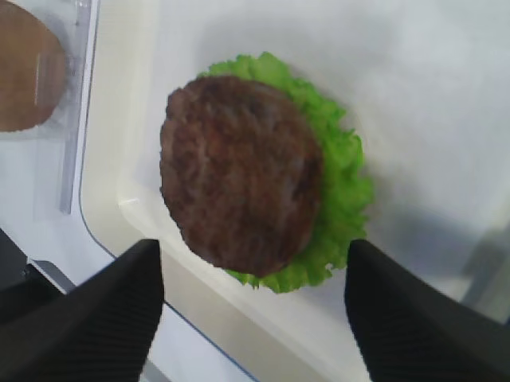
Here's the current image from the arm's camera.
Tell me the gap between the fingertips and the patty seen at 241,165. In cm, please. 5.3
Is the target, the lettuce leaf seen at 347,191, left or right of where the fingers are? right
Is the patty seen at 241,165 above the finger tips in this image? yes
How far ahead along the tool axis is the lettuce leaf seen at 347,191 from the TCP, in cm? 4.0
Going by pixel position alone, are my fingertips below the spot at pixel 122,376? no
